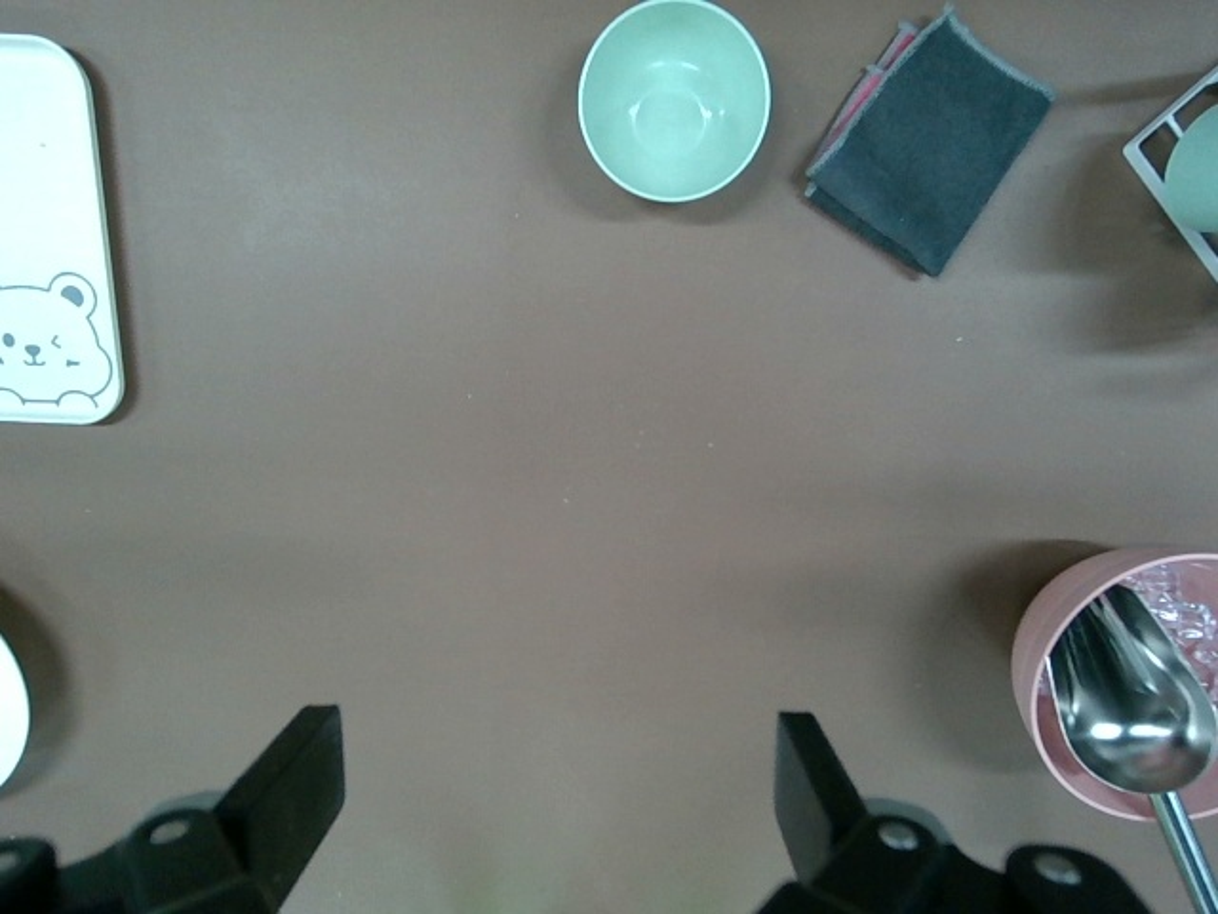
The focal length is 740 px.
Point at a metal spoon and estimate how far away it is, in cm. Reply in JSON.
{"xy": [1139, 722], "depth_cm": 51.3}
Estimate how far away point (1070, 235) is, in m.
0.512
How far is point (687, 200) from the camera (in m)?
0.514
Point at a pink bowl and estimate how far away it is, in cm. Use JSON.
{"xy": [1062, 598], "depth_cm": 49.9}
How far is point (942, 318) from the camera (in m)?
0.526
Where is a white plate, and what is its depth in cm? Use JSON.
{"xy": [61, 362], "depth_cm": 54.8}
